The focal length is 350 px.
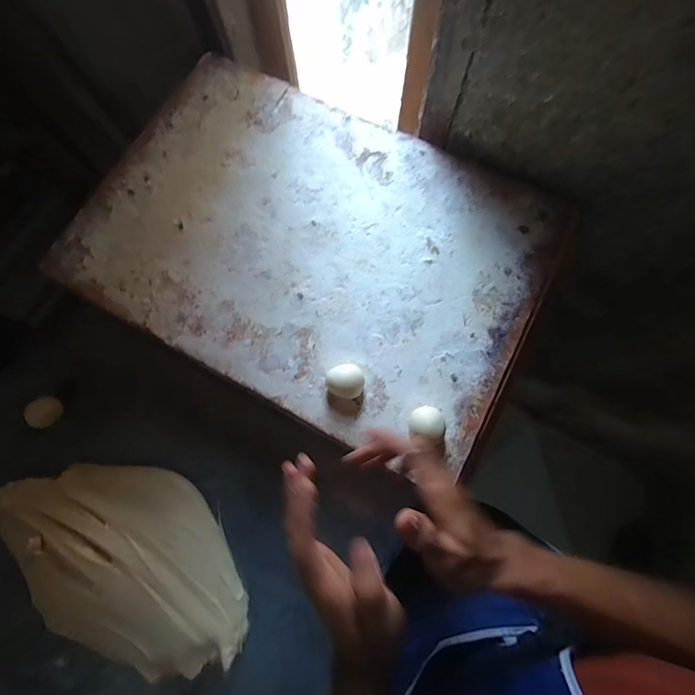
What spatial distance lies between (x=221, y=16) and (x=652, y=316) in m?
0.91

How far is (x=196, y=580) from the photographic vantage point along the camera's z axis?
0.44 m

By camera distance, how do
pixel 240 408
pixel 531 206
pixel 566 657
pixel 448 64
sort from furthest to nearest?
pixel 240 408
pixel 531 206
pixel 448 64
pixel 566 657

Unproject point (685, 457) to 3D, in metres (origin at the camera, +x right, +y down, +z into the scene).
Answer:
(1.071, 0.349, 1.117)

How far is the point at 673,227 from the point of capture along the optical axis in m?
0.48

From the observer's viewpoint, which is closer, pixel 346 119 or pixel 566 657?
pixel 566 657

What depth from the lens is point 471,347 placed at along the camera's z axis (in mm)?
435

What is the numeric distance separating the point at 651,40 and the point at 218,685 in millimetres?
829

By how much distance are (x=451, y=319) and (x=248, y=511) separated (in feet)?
1.27

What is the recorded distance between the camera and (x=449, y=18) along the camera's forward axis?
0.39 metres

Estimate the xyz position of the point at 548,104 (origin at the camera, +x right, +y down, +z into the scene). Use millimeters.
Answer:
(238, -287, 416)

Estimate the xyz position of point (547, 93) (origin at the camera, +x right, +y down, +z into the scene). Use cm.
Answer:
(23.2, -29.4, 40.8)

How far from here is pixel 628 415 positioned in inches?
40.55

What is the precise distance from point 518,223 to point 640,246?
0.23m

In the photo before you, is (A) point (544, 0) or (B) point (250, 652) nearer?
(A) point (544, 0)

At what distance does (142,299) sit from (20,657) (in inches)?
19.04

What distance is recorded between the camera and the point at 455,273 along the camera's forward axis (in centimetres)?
46.1

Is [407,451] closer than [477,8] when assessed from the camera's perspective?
Yes

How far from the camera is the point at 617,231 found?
0.53 m

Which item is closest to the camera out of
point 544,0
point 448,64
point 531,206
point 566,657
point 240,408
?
point 566,657

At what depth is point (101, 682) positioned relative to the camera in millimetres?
444

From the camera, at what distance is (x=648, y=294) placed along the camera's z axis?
622 mm

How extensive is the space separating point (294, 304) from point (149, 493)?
323 millimetres
